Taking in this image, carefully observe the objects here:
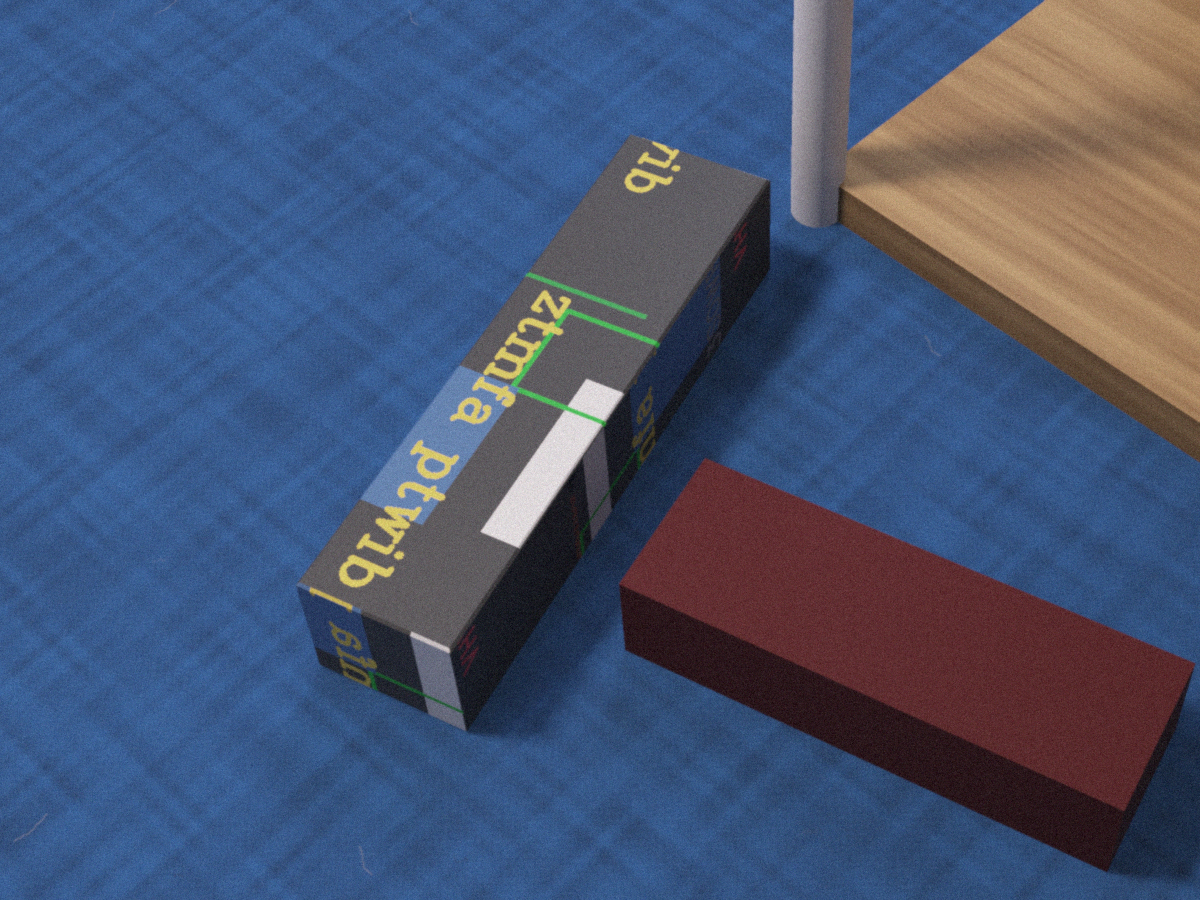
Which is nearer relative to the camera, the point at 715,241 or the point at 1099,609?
the point at 1099,609

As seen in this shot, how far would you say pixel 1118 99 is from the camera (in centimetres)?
64.7

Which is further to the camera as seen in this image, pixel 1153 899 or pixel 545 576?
pixel 545 576

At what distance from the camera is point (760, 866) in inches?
20.20

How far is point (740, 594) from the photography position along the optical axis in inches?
20.68

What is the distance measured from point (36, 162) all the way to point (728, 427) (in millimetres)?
247

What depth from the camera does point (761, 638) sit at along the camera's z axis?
517 millimetres

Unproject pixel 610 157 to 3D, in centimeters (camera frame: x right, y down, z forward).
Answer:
(0.3, -9.1, 66.6)

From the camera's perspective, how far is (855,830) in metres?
0.52

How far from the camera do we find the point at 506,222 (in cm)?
65.1

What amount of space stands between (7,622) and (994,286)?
0.29 meters

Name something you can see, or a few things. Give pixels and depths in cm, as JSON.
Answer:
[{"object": "block", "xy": [906, 660], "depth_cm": 51.1}]

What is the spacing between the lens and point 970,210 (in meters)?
0.62

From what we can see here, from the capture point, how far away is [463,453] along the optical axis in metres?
0.55

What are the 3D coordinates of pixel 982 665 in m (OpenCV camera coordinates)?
(0.091, 0.051, 0.509)

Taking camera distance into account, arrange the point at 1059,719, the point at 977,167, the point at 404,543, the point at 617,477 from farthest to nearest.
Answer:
the point at 977,167, the point at 617,477, the point at 404,543, the point at 1059,719

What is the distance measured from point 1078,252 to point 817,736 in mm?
171
